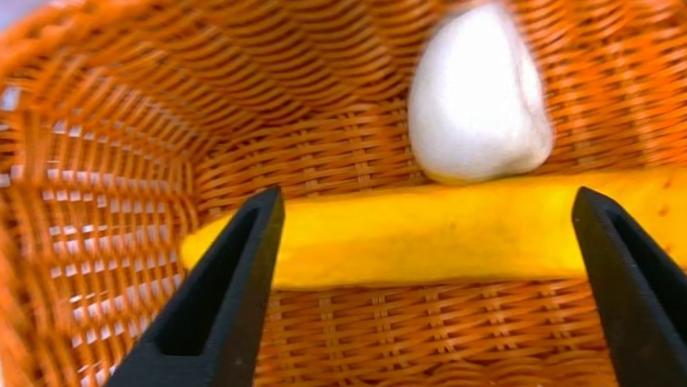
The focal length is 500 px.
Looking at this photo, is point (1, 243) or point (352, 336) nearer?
point (1, 243)

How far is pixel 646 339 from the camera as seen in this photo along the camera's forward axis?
0.078 m

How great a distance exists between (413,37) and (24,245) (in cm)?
16.0

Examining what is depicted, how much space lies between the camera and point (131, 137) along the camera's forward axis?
21.7 centimetres

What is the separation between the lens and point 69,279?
0.617ft

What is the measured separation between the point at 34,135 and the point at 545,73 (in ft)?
0.655

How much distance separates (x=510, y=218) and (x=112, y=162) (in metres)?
0.160

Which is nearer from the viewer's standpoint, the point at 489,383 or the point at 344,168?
the point at 489,383

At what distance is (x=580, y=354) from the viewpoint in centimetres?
18.6

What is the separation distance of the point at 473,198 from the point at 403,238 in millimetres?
29

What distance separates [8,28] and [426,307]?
7.30 inches

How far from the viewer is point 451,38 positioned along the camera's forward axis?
0.178 meters

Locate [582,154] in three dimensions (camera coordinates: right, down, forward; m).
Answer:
(0.099, -0.016, 0.199)

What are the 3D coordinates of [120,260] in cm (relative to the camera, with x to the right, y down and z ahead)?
(-8.9, 2.7, 20.6)

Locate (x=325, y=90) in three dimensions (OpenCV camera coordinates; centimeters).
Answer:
(-0.7, -4.4, 21.9)

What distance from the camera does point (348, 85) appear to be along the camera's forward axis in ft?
0.713

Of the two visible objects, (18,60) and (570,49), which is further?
(570,49)

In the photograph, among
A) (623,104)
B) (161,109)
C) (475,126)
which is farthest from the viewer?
(161,109)

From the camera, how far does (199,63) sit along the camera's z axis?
199 millimetres

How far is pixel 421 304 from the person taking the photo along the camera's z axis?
20.8 cm

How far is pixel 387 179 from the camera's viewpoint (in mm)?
219

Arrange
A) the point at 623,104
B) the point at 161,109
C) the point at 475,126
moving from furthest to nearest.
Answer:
1. the point at 161,109
2. the point at 623,104
3. the point at 475,126

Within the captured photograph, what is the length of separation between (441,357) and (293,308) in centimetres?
6.9
